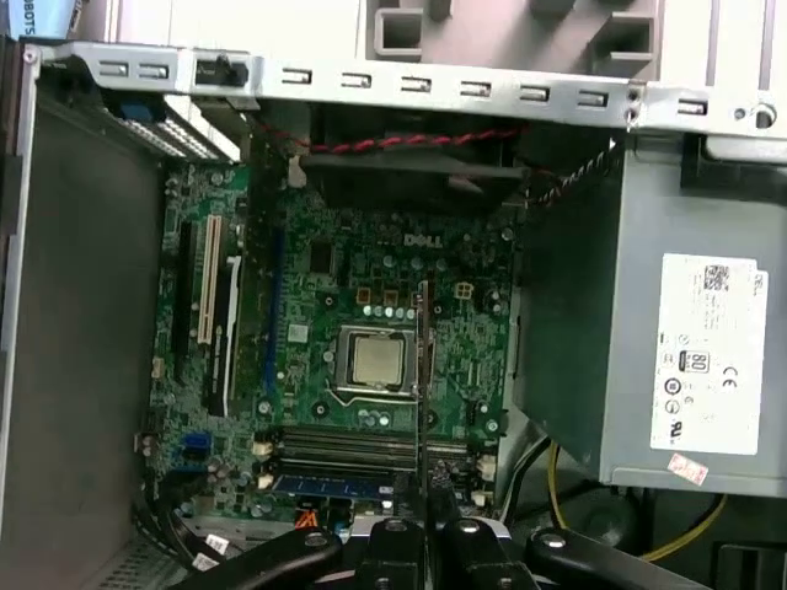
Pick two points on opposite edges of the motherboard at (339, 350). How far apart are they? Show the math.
Real span: about 24.3 cm
Opposite edges: (156, 335), (505, 364)
Span in pixels = sqrt((505 - 156)^2 + (364 - 335)^2) = 350 px
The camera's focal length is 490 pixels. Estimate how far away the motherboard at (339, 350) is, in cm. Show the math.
Distance from the camera = focal length * real span / span in pixels = 490 * 24.3 / 350 = 34.0 cm
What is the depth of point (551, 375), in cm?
26.6
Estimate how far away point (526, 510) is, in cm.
34.6
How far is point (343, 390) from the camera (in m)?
0.334
